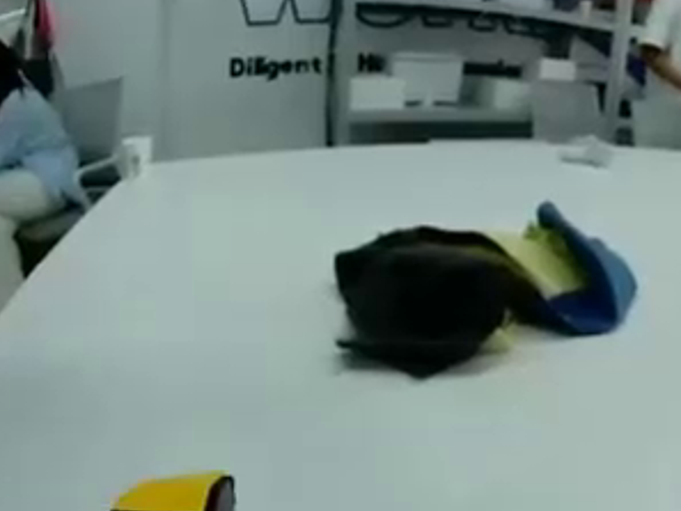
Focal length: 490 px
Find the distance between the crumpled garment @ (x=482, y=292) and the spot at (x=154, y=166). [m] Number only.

0.95

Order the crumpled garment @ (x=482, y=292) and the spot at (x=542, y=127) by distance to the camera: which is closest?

crumpled garment @ (x=482, y=292)

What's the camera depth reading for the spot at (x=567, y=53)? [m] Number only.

2.75

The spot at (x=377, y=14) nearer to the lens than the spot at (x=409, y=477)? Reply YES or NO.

NO

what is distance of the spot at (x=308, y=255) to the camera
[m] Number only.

0.57

